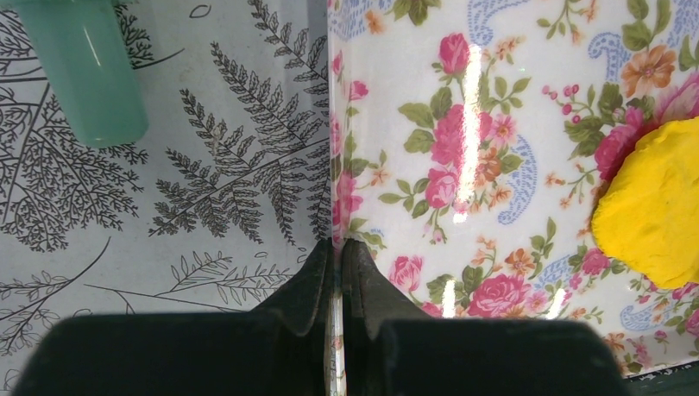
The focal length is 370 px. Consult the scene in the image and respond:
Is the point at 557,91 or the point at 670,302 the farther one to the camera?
the point at 670,302

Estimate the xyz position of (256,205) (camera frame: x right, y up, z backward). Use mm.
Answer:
(-35, -3, -141)

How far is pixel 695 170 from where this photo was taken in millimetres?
168

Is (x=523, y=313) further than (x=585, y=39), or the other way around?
(x=523, y=313)

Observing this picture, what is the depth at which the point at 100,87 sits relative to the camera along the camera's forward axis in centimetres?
9.6

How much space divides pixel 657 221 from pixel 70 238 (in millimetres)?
248

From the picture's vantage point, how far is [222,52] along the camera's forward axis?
119mm

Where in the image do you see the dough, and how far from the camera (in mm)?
(663, 204), 170 mm

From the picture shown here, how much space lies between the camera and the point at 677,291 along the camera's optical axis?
0.208 m

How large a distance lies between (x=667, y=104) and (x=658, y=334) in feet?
0.469

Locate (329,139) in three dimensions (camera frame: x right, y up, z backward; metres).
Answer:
(-0.008, 0.022, -0.138)

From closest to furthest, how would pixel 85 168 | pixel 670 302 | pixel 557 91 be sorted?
pixel 85 168, pixel 557 91, pixel 670 302

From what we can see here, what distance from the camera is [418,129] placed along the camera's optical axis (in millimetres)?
141

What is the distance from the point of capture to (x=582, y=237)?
178mm

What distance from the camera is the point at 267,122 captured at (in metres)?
0.130

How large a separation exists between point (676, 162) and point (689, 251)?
5.8cm

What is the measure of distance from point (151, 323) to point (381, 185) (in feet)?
0.388

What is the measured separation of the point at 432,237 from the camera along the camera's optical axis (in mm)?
159

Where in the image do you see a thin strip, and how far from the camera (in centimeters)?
(336, 251), 12.6 centimeters
